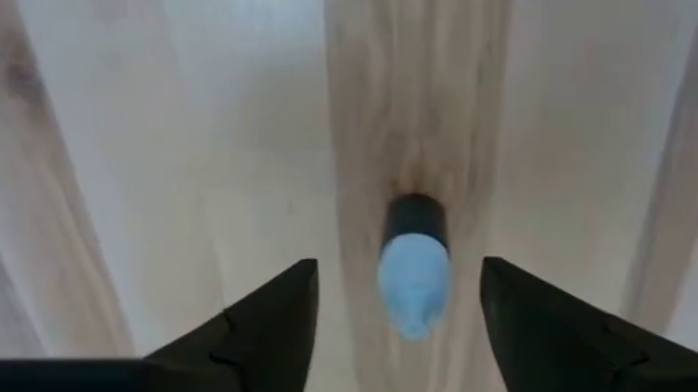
<question>Find the real distance, not the image one, between the spot at pixel (196,16) and the spot at pixel (606,44). Use mm. Digits only.</question>
<answer>107</answer>
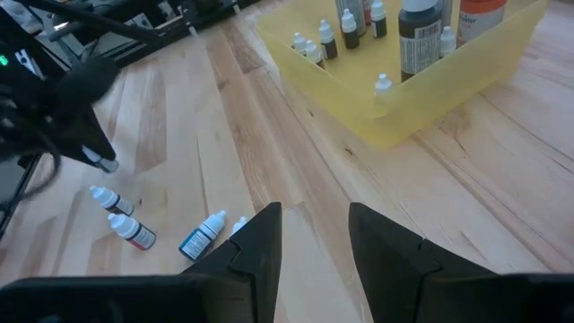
<question>Find the real distance, not the image one, between the spot at pixel (138,140) and the spot at pixel (39,233). Use mm. Digits only.</question>
<answer>159</answer>
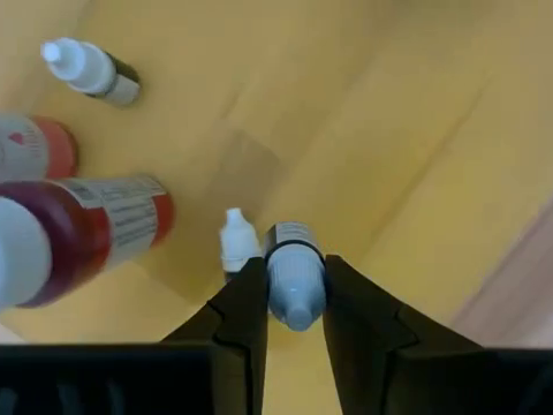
<question>Find the real distance, not the image one, between the spot at pixel (377,364) and the spot at pixel (434,212). Use mm. Digits only.</question>
<answer>111</answer>
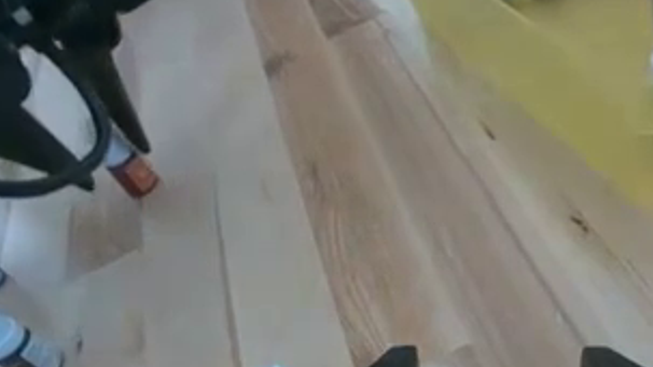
<question>Find the real distance, not the image one, between the spot at pixel (473,199) and the spot at pixel (367,115). Use mm. Digits only.</question>
<answer>100</answer>
